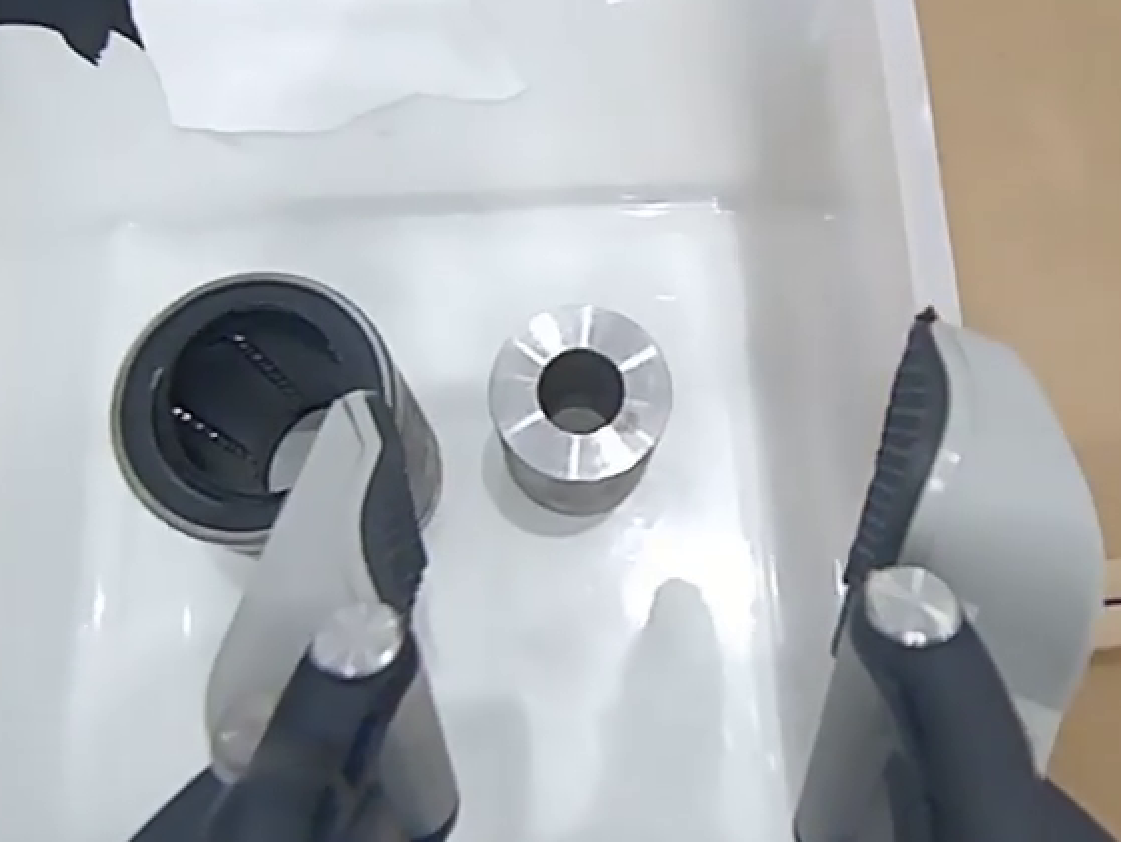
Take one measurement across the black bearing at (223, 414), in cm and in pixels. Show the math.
True size ~ 5.3 cm
Edge pixels: (111, 438), (400, 379)
Apparent size = sqrt((400 - 111)**2 + (438 - 379)**2) = 295 px
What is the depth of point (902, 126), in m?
0.171
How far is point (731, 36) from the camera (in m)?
0.207
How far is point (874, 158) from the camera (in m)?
0.178
